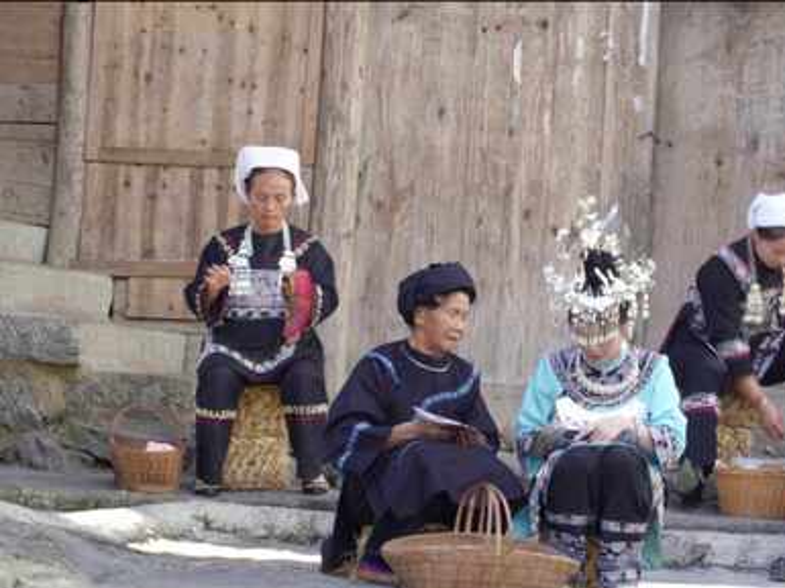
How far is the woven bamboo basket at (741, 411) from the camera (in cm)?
939.1
